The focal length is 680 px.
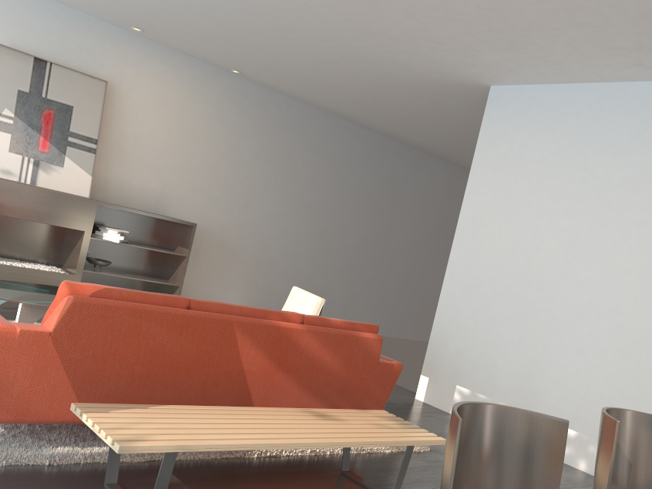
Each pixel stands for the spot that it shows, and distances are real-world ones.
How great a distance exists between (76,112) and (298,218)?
3.59 meters

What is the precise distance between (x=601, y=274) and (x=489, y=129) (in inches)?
72.4

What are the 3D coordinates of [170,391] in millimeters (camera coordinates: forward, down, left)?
(3398, 740, 781)

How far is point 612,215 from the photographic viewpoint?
5623 millimetres

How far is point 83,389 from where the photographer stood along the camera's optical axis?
10.1 ft

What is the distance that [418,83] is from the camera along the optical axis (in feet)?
23.8

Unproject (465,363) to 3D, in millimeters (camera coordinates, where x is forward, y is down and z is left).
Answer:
(6389, 1112, -1292)

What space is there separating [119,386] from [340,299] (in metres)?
7.60

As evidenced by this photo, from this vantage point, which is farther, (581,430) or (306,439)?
(581,430)

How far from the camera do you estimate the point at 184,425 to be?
2959 mm

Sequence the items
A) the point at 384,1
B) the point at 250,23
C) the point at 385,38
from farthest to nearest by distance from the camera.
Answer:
the point at 250,23 > the point at 385,38 > the point at 384,1

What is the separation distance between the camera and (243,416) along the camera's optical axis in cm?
333

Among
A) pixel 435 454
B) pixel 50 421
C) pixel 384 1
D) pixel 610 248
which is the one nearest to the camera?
pixel 50 421

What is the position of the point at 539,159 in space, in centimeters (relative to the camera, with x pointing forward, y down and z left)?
(620, -76, -191)

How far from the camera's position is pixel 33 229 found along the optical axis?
269 inches

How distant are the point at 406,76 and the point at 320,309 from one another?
279 centimetres

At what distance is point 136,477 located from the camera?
3158 mm

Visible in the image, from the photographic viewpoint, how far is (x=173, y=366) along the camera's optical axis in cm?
335

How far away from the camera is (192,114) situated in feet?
28.0

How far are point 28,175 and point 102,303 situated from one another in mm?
4632

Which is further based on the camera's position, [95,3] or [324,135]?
[324,135]

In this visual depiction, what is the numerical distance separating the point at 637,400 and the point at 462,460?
4.11 metres

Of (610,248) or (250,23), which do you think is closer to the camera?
(610,248)
